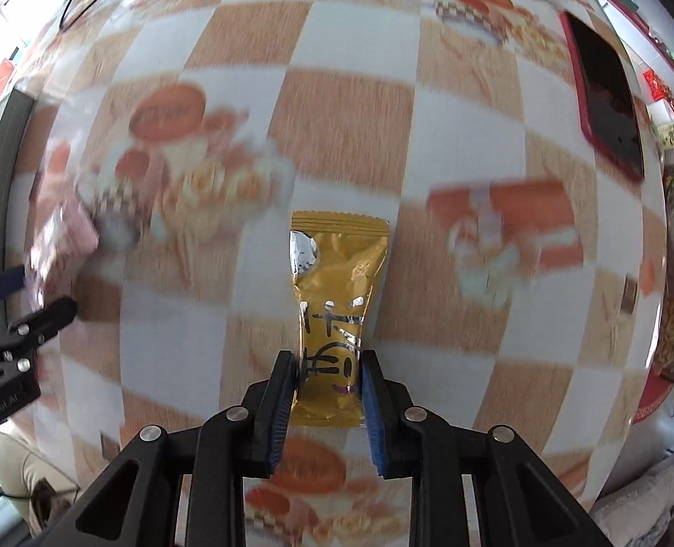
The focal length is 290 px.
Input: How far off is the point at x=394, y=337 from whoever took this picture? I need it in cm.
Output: Depth: 15.2 cm.
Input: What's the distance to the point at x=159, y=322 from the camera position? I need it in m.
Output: About 0.148 m.
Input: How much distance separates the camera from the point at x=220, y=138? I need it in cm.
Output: Its depth is about 14.7 cm.
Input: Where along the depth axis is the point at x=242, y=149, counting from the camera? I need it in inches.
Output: About 5.8 in.
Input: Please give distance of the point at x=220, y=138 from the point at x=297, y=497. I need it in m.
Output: Best guess: 0.236 m.
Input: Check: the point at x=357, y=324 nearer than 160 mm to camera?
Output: yes
